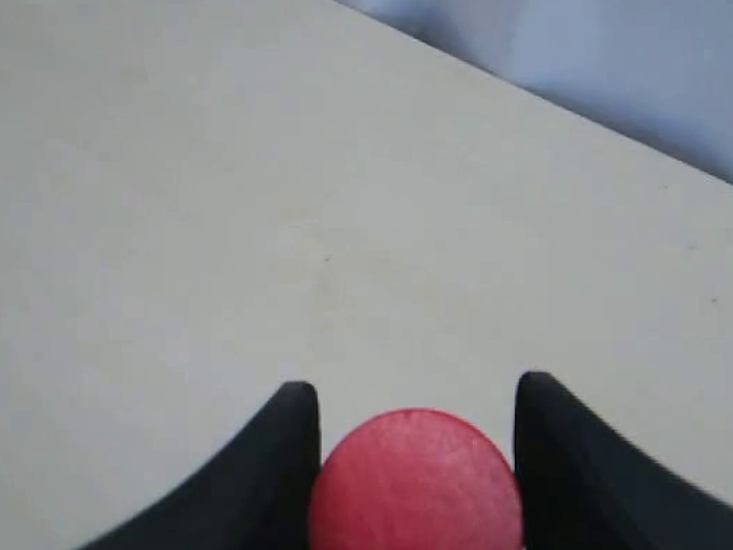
From this vantage point, how far off is the surface at 438,129 (meters)? No need to be exact.
0.35 m
From this vantage point, how far off is the surface at 697,361 (meters)? No need to be exact.
0.28 m
From this vantage point, how far off is the surface at 529,340 (meters)? No need to be exact.
0.28 m
From this vantage point, how far off is the surface at 298,510 (meters)? No need to be exact.
0.10 m
